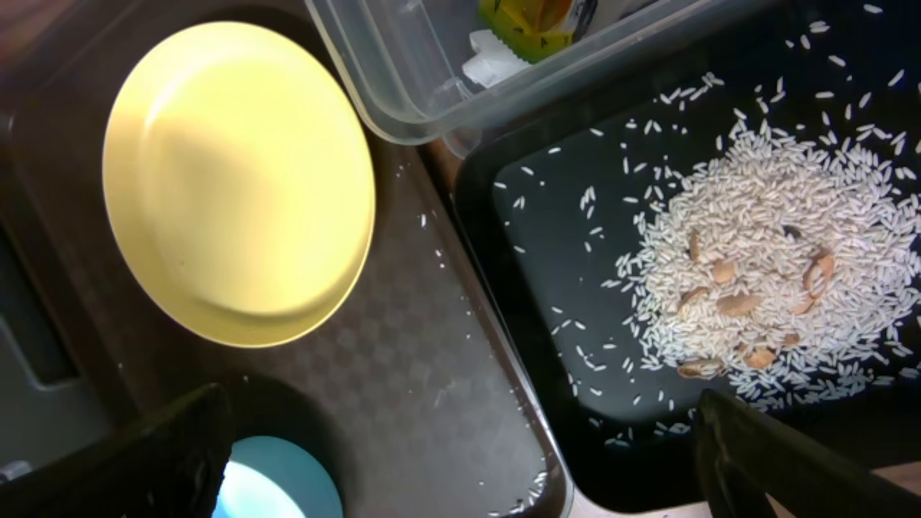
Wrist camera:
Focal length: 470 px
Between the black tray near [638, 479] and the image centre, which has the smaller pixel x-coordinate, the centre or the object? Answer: The centre.
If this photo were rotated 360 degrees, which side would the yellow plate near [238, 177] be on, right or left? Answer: Left.
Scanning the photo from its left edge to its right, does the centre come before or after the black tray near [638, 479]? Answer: Before.
